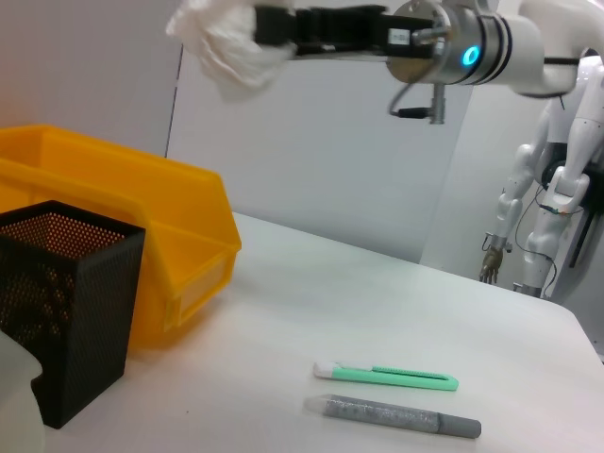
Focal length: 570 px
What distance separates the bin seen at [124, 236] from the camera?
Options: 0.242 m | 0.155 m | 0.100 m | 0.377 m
0.377 m
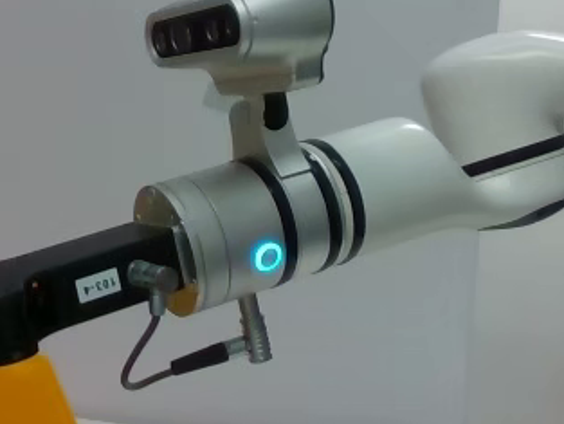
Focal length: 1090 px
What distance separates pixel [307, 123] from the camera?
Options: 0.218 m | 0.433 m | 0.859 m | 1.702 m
0.859 m
